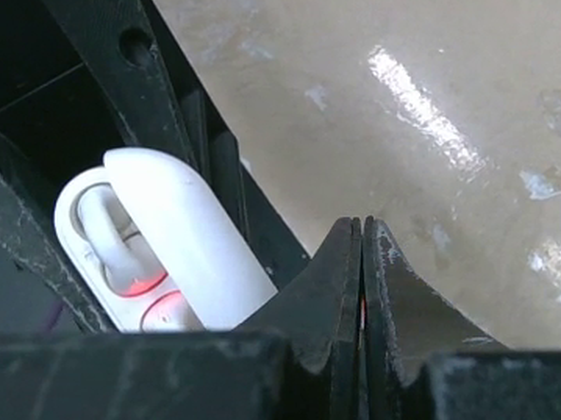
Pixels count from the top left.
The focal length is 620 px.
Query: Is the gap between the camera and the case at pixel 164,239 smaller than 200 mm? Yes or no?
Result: Yes.
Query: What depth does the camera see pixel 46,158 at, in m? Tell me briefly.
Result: Relative to the camera, pixel 46,158 sits at a depth of 0.19 m.
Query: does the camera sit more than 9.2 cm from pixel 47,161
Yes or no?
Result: Yes.
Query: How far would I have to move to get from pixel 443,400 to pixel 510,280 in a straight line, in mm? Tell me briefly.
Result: distance from pixel 443,400 to pixel 510,280 is roughly 351 mm
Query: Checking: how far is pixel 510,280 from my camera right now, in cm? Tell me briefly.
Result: Along the camera's viewing axis, pixel 510,280 is 36 cm out.
